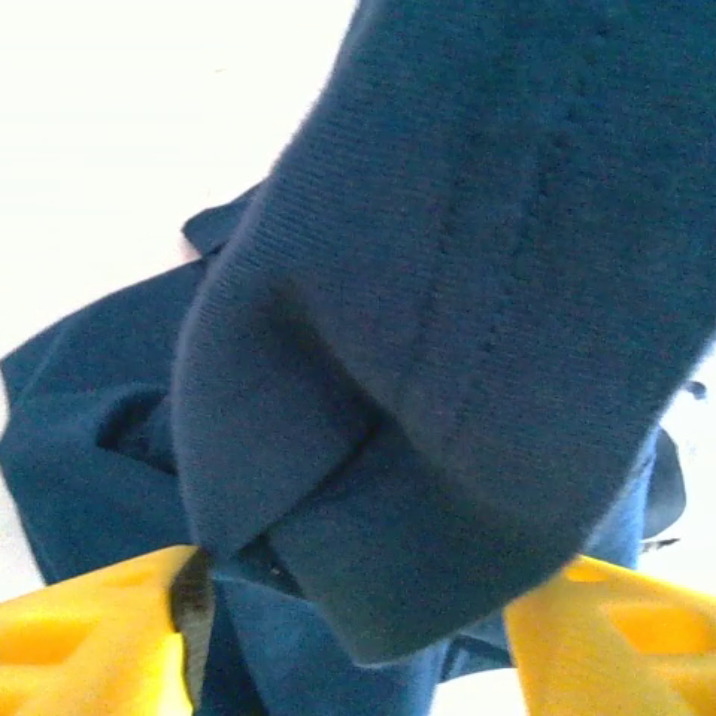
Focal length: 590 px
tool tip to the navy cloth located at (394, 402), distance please 3.8 centimeters.
